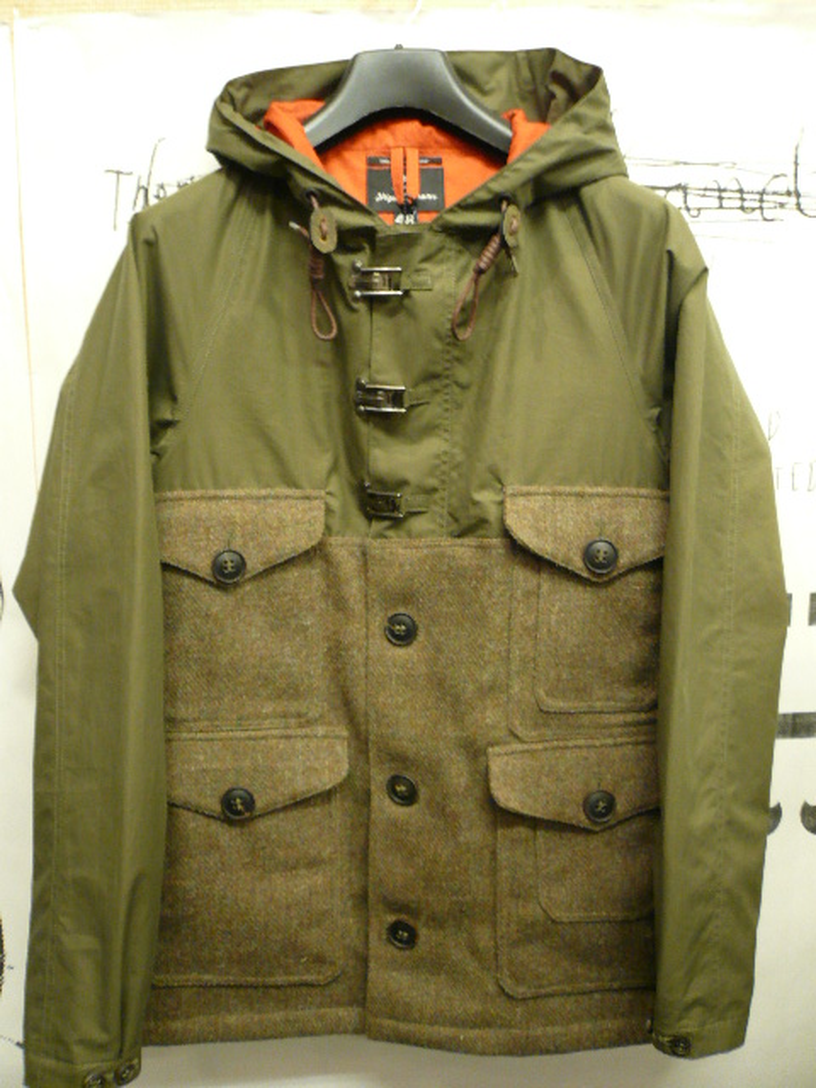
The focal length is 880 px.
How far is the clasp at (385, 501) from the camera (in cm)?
73.3
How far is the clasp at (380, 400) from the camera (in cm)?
72.8
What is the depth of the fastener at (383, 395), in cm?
72.8
